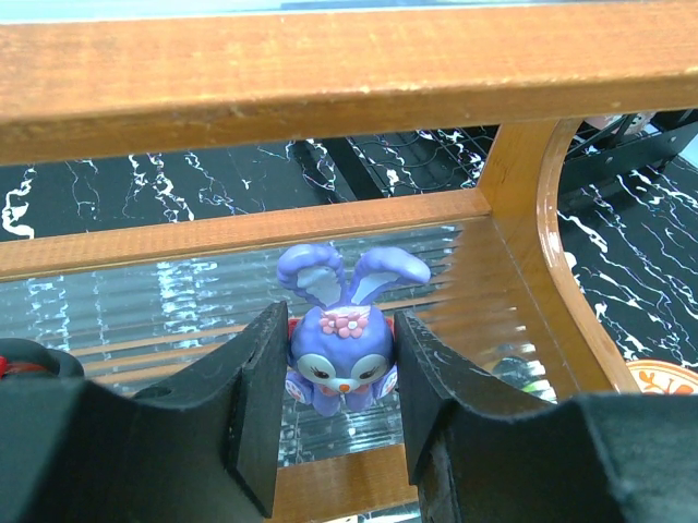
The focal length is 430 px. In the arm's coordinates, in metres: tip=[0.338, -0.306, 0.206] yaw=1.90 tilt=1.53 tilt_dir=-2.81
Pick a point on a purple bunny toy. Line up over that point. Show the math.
Purple bunny toy: at (340, 356)
Going straight down, the gripper lands at: (345, 320)
Gap right in the picture ~ -0.001 m
Gap up in the picture ~ -0.020 m
Picture right, in the arm's axes = (cos(yaw), sin(yaw)) = (cos(1.90), sin(1.90)) = (-0.323, 0.946)
Picture up, in the arm's axes = (-sin(yaw), cos(yaw)) = (-0.946, -0.323)
Move = gap right * picture right + gap up * picture up = -0.001 * (-0.323, 0.946) + (-0.020) * (-0.946, -0.323) = (0.019, 0.006) m
Goal = tip + move = (0.338, -0.306) + (0.019, 0.006) = (0.357, -0.300) m
Distance to move = sqrt(0.019**2 + 0.006**2) = 0.01992 m
Already lined up (within 0.02 m)? 0.01992 < 0.02, so yes
